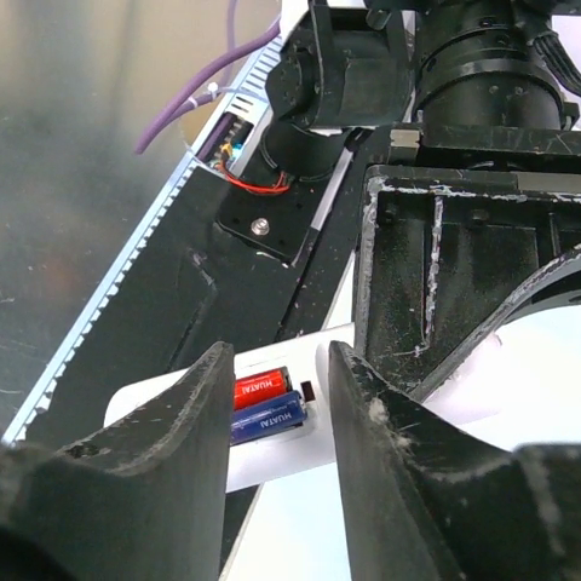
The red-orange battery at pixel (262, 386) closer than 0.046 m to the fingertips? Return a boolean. true
